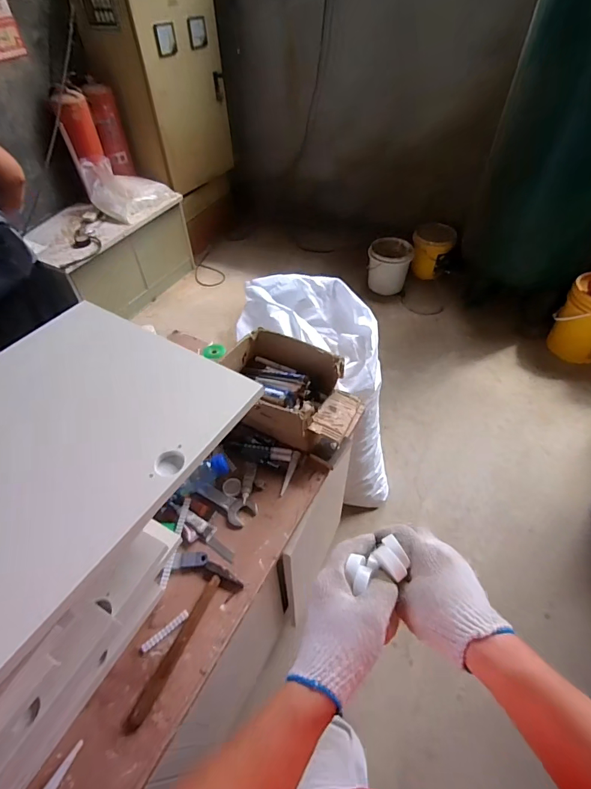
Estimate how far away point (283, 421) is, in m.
0.791
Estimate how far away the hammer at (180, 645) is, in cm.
63.9
